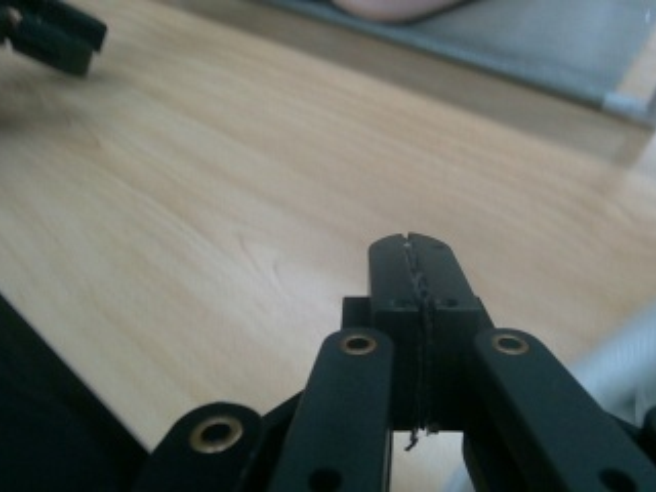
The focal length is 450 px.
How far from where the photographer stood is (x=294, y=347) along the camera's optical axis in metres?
0.210

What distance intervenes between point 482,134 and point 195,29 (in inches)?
10.68

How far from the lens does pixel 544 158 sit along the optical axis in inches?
9.94

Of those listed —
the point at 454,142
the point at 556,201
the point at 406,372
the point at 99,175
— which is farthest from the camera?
the point at 99,175

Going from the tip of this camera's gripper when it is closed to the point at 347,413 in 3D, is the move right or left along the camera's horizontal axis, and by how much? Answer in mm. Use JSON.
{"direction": "left", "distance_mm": 16}

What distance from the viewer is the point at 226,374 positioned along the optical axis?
0.680 ft

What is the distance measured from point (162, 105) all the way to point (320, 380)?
322 mm

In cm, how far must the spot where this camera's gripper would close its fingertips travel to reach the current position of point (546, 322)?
12.2

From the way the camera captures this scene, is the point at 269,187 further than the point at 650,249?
Yes

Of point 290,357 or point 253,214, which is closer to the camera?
point 290,357

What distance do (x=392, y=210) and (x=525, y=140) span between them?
9.7 cm

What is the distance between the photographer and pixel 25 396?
305 millimetres

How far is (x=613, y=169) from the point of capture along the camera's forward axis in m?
0.241

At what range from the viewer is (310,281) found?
0.229m

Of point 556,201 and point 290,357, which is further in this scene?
point 556,201

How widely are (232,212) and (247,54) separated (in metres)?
0.164

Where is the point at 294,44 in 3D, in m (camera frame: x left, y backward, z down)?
(0.026, -0.361, -0.162)

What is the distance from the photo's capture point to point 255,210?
26.3cm

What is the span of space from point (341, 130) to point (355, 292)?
0.122m

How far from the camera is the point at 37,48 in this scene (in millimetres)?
312

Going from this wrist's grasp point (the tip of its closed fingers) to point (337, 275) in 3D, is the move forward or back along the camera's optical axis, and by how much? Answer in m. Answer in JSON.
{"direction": "forward", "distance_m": 0.117}

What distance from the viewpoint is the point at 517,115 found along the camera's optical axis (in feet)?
0.908

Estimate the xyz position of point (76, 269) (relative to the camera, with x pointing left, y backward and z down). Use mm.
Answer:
(137, -257, 13)

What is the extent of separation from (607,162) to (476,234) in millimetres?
95

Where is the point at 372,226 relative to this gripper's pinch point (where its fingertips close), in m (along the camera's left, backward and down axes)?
(-0.006, -0.132, -0.017)

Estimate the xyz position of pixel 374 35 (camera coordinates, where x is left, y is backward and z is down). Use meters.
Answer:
(-0.037, -0.350, -0.167)

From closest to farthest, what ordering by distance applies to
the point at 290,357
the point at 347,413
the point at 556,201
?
the point at 347,413, the point at 290,357, the point at 556,201
